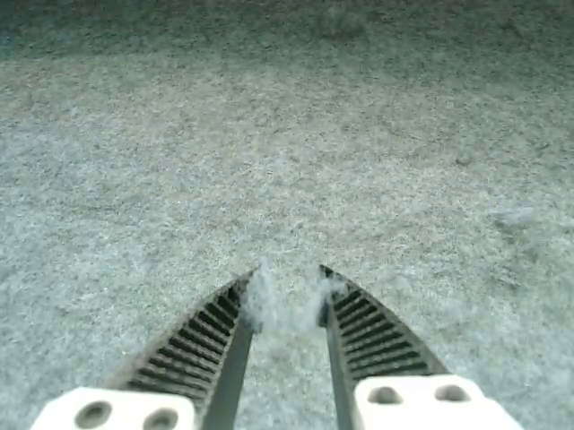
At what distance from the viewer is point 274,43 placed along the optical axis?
329mm

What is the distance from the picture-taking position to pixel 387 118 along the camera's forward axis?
27.7 cm

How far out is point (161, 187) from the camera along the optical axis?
0.801ft

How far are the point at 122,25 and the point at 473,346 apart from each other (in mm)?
354

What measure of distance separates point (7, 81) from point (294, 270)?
26.8cm

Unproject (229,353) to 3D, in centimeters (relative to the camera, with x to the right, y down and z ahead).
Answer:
(-1.4, 3.3, 9.5)

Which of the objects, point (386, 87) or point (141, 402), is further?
point (386, 87)

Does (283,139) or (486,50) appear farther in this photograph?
(486,50)

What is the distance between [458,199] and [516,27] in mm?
201

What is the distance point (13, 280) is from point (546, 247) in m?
0.281

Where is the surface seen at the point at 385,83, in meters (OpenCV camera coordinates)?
(0.072, -0.095, 0.299)

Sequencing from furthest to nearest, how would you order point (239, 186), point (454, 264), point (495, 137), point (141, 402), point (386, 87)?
point (386, 87)
point (495, 137)
point (239, 186)
point (454, 264)
point (141, 402)

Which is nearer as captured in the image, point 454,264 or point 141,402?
point 141,402

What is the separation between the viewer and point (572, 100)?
0.286 meters

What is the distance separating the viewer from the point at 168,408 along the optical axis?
0.231ft

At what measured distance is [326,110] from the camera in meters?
0.282

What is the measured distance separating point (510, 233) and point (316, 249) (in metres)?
0.108

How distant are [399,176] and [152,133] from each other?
0.537 feet

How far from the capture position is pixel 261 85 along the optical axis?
29.9 cm

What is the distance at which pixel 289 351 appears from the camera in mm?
188

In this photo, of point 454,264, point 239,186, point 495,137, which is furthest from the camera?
point 495,137

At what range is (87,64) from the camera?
1.036ft

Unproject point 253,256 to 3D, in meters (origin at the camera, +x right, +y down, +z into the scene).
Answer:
(-0.018, 0.024, 0.216)
